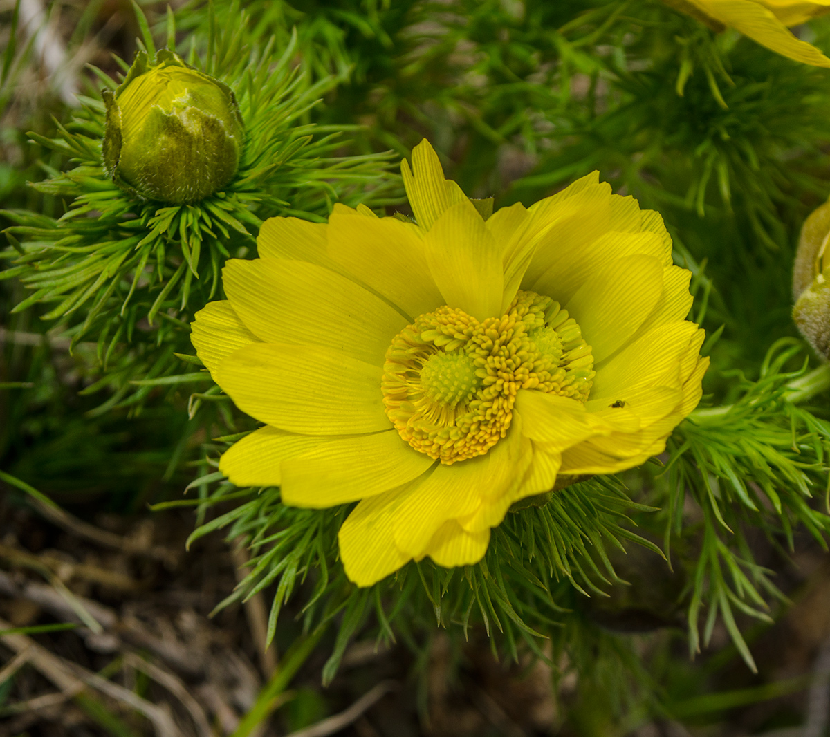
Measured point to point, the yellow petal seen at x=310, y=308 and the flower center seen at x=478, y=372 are 2.5 centimeters apart.
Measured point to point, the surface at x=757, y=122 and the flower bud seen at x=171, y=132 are 9.8 centimeters apart.
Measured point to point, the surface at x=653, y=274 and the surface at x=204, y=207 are 6.3 centimeters apart.
